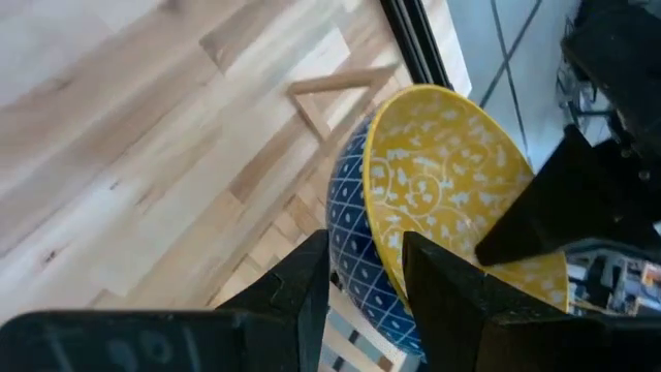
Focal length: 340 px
(1) How far back from the lens is pixel (214,171)?
a: 0.20 m
b: 0.10 m
c: 0.38 m
Solution: c: 0.38 m
(2) Next, the distance between pixel (397,235) and pixel (563,207).
a: 0.08 m
b: 0.12 m
Solution: a: 0.08 m
(3) Tell me the distance between the camera and pixel (170,253).
a: 0.16 m
b: 0.36 m
c: 0.24 m
Solution: b: 0.36 m
(4) Which of these is closer to the viewer: pixel (102,264) or pixel (563,207)?
a: pixel (102,264)
b: pixel (563,207)
Solution: b: pixel (563,207)
(5) Find the depth of pixel (397,235).
a: 0.17 m
b: 0.34 m
Solution: a: 0.17 m
(6) Which is closer: pixel (135,25), pixel (382,155)?
a: pixel (382,155)
b: pixel (135,25)
Solution: a: pixel (382,155)
(7) How much distance lies between pixel (135,25) and pixel (102,264), point to point?
a: 0.23 m
b: 0.36 m
Solution: a: 0.23 m
(8) Please give distance of pixel (170,253) from pixel (382,155).
a: 0.16 m
b: 0.09 m
c: 0.50 m
d: 0.29 m
Solution: d: 0.29 m
